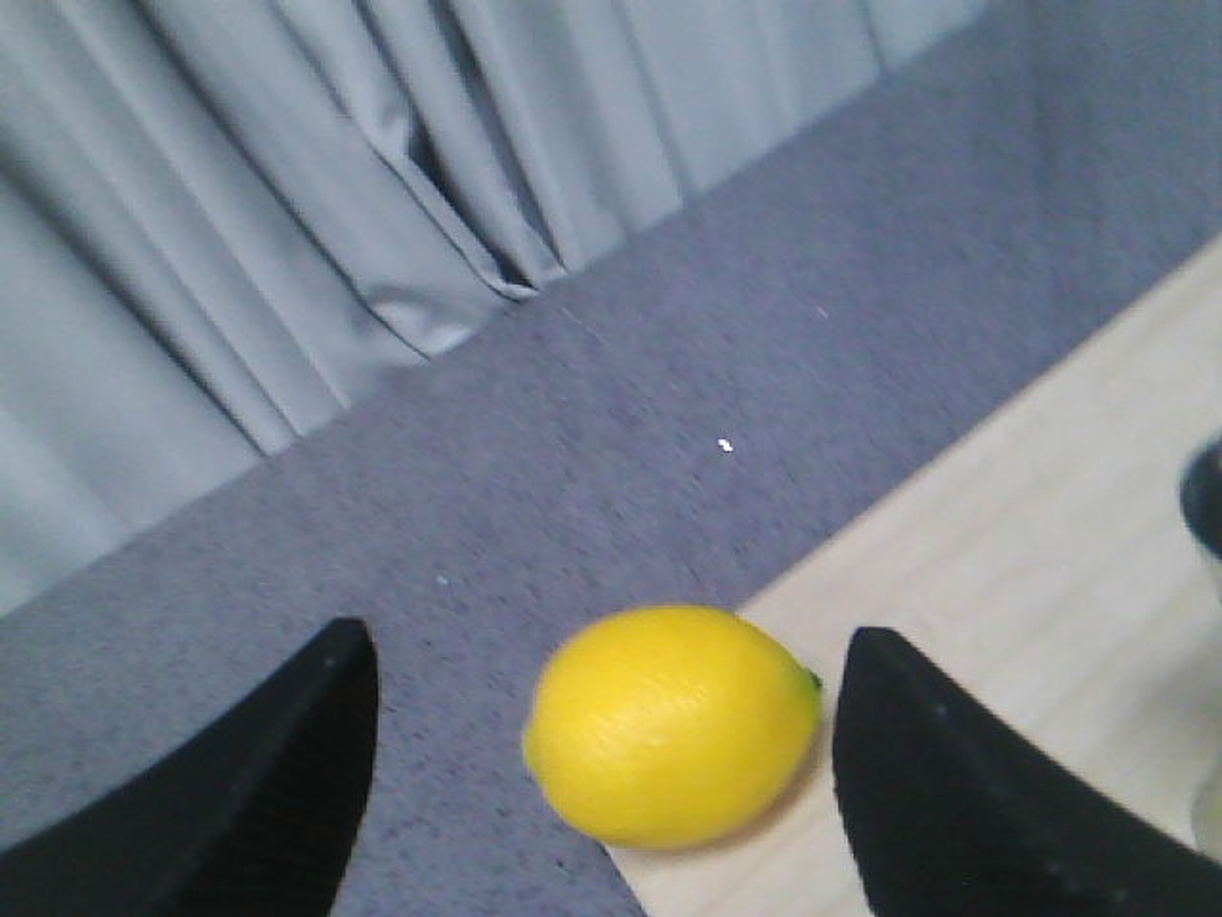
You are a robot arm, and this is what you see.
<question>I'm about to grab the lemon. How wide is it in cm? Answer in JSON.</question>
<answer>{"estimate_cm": 8.4}</answer>
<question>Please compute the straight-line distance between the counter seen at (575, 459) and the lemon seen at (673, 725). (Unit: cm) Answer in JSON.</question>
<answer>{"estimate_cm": 24.5}</answer>
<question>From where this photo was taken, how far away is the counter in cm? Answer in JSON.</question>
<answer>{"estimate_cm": 49.1}</answer>
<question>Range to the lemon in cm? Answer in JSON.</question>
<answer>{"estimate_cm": 25.7}</answer>
